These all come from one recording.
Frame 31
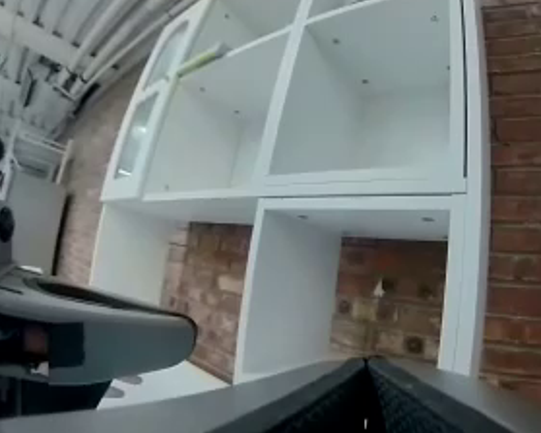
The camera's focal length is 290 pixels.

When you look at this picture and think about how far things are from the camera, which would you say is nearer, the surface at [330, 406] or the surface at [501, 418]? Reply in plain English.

the surface at [501, 418]

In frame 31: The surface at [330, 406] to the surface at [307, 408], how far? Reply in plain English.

Best guess: 0.013 m.

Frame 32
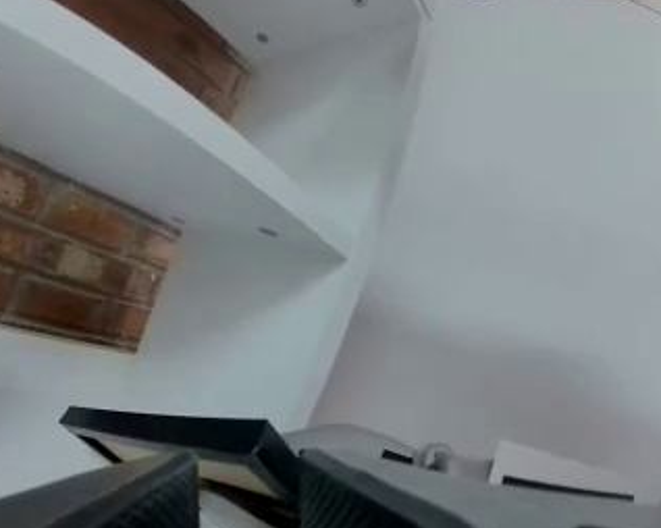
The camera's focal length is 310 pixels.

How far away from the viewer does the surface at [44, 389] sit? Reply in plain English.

Its depth is about 0.216 m.

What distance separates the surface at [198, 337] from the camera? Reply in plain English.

Approximately 0.269 m.

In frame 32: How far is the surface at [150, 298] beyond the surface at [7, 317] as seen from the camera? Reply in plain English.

It's 0.161 m deeper.

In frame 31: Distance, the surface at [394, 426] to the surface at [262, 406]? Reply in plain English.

Around 0.046 m.

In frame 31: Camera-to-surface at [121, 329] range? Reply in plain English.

0.126 m from the camera.

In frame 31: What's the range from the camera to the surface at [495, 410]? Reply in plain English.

Depth: 0.051 m.

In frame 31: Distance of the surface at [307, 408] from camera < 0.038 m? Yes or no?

no

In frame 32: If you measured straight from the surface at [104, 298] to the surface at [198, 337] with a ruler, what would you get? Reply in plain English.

Best guess: 0.188 m.

